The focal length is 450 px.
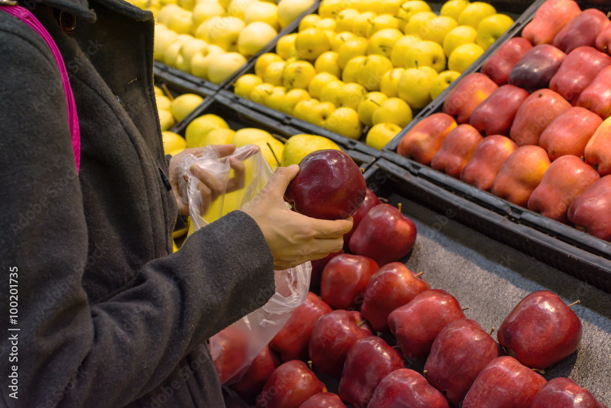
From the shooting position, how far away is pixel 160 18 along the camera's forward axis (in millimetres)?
4219

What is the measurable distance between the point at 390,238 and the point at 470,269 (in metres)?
0.33

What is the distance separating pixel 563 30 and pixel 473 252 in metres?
1.20

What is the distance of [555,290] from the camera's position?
60.8 inches

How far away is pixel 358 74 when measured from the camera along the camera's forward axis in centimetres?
276

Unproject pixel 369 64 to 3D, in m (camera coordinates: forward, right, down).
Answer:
(2.71, 0.38, -0.84)

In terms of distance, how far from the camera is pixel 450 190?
74.9 inches

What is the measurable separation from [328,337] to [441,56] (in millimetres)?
1841

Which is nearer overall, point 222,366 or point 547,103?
point 222,366

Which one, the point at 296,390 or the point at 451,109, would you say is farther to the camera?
the point at 451,109

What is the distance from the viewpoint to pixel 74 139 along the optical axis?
72 centimetres

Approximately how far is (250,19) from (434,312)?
2.99 metres

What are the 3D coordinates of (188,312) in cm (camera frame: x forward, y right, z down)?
(78, -20, 19)

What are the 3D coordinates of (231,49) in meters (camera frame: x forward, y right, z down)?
(3.70, -0.60, -1.26)

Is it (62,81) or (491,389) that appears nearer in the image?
(62,81)

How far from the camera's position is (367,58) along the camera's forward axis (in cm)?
274

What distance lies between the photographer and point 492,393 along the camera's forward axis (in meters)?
1.20

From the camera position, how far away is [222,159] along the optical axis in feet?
5.66

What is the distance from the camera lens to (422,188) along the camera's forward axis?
6.40 feet

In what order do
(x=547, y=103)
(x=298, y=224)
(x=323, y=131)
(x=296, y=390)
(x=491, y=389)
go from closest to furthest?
(x=298, y=224) → (x=491, y=389) → (x=296, y=390) → (x=547, y=103) → (x=323, y=131)

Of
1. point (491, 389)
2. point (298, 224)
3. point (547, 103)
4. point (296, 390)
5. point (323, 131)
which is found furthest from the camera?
point (323, 131)

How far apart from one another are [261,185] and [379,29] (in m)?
1.74

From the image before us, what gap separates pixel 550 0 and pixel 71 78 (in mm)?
2363
